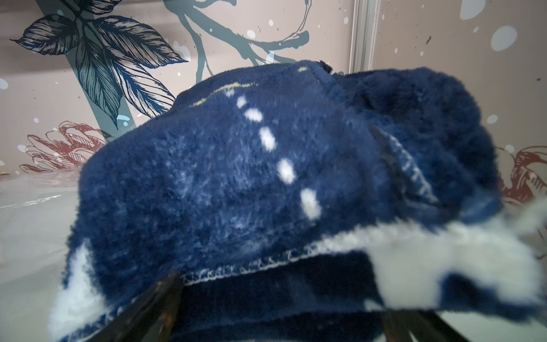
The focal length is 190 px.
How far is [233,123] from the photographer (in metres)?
0.104

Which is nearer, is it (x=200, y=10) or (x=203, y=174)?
(x=203, y=174)

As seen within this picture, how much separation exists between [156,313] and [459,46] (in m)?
0.429

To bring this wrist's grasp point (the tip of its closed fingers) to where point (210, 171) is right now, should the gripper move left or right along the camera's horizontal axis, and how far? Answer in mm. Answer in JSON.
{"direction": "left", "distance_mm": 32}

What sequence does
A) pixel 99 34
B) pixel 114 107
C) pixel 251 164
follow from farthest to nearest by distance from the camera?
pixel 114 107, pixel 99 34, pixel 251 164

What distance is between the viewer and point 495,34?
23.4 centimetres

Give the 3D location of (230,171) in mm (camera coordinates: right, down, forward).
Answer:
(-21, 1, 92)

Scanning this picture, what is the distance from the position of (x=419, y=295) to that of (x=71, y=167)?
2.414ft

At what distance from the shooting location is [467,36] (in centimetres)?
26.2

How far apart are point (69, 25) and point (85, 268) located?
0.558 m

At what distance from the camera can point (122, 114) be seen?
48.1 cm

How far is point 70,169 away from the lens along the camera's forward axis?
0.477 m

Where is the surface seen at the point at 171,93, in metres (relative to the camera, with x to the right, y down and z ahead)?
(-0.258, -0.175, 0.478)

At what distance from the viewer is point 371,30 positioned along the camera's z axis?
425 millimetres

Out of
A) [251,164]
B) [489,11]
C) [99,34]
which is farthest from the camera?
[99,34]

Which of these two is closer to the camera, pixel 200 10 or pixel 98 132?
pixel 200 10

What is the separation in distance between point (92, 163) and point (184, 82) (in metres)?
0.435

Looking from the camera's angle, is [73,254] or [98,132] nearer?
[73,254]

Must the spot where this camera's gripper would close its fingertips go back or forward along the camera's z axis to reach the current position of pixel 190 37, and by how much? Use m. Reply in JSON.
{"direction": "forward", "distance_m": 0.340}

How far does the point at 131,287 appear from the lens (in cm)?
8.7

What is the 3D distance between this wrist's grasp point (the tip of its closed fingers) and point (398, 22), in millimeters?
477

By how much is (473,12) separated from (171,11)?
524 mm

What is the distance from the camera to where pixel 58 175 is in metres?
0.446

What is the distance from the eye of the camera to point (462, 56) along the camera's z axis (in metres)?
0.272

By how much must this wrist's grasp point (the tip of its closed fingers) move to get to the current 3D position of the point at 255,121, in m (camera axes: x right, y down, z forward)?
(-0.010, -0.074, 0.006)

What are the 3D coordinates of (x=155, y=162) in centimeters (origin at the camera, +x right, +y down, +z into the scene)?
(-6.1, -0.3, 9.8)

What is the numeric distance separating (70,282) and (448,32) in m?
0.469
